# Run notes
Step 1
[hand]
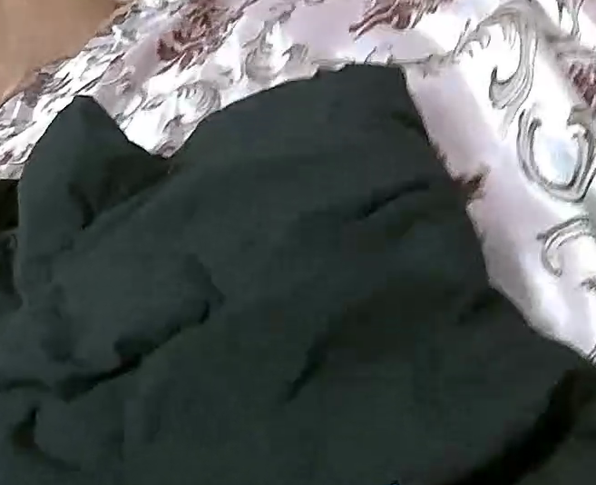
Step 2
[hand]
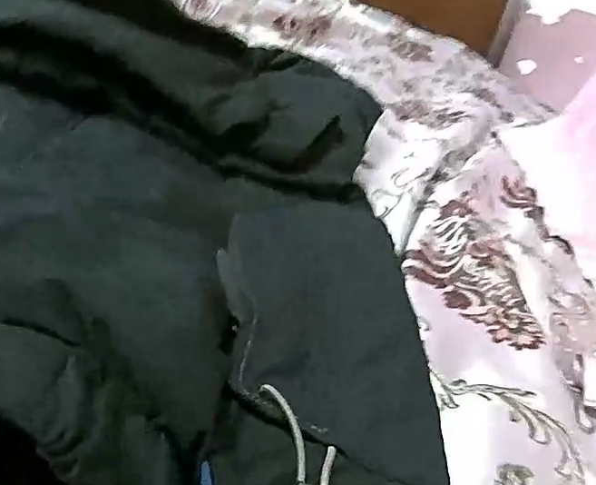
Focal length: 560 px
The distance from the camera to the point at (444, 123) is 29.9 inches.
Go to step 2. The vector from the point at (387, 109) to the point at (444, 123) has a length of 3.3 inches.
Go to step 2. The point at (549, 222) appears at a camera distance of 25.5 inches.
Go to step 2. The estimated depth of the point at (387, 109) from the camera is 31.1 inches.
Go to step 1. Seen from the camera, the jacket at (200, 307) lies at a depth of 8.1 inches.
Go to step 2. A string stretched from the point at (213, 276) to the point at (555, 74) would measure 61.2 inches.
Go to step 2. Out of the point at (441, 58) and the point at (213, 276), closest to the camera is the point at (213, 276).
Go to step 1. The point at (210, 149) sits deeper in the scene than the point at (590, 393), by 6.2 inches.
